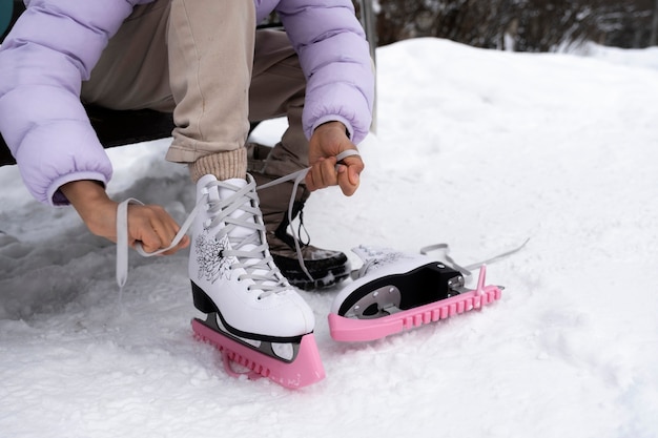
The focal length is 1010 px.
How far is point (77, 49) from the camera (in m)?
1.324
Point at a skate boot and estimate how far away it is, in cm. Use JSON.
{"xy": [246, 289], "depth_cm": 131.2}
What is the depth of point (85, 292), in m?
1.630
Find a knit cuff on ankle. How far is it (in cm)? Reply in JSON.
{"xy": [221, 165], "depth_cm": 133.9}
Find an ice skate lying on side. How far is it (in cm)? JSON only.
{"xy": [401, 294], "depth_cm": 143.6}
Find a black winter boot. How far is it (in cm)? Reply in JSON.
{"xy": [285, 241], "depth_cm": 169.9}
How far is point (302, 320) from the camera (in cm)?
126.9
